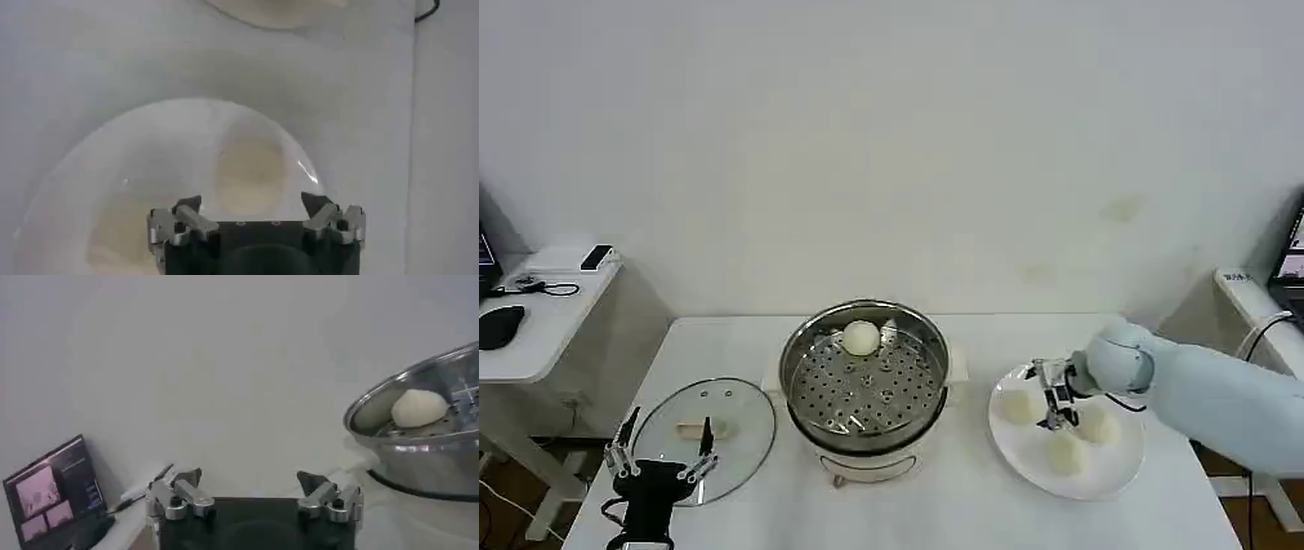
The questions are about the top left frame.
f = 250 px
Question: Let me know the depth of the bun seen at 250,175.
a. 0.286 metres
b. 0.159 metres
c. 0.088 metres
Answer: a.

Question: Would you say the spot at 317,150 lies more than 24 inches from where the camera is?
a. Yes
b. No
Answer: b.

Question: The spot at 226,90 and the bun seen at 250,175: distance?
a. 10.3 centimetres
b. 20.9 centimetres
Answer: a.

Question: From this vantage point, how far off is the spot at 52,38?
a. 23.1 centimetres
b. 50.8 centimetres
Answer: a.

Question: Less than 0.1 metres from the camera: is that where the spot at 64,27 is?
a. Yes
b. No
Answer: b.

